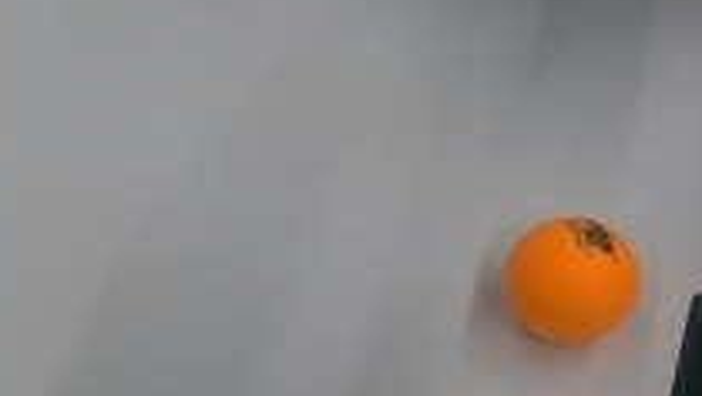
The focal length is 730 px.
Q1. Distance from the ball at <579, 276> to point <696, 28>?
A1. 15 cm

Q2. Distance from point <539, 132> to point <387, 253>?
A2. 8 cm

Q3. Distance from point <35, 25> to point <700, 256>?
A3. 32 cm

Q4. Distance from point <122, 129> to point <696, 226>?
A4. 24 cm

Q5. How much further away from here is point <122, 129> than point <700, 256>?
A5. 6 cm

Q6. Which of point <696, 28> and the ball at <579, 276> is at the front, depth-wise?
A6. The ball at <579, 276>

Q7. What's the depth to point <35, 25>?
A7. 37 cm

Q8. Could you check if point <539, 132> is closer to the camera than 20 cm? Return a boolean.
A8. False

